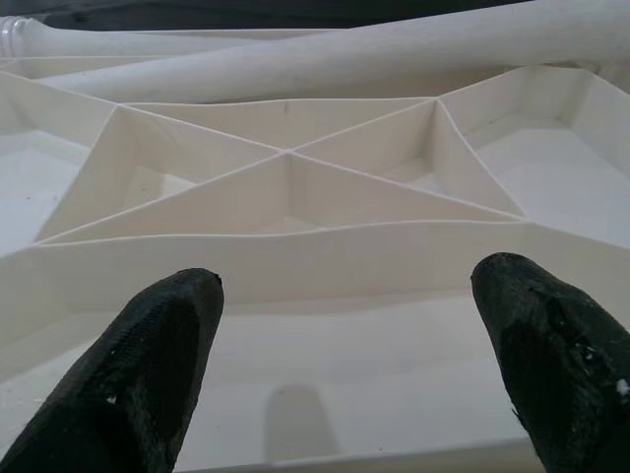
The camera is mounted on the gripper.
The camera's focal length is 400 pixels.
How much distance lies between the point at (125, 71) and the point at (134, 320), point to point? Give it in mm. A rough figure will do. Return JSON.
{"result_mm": 229}
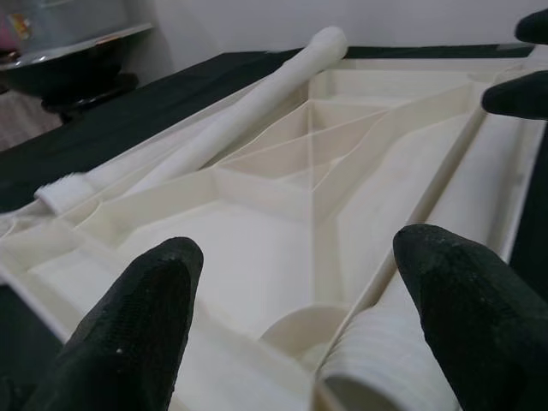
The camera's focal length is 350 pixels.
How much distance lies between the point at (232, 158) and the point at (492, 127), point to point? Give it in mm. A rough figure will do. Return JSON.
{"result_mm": 238}
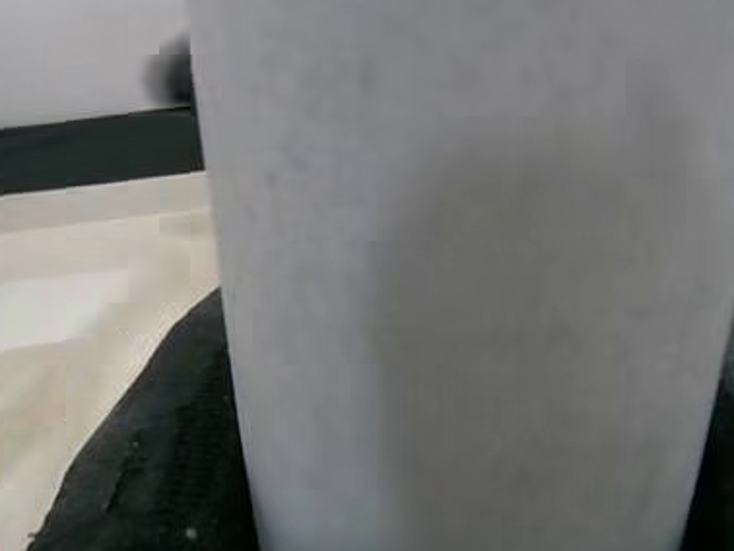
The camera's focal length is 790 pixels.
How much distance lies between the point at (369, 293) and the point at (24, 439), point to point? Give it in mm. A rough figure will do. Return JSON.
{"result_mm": 351}
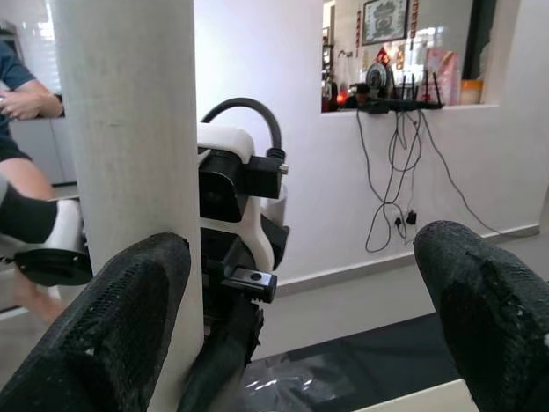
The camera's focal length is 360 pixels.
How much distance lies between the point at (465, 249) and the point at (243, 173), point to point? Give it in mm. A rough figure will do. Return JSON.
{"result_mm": 109}
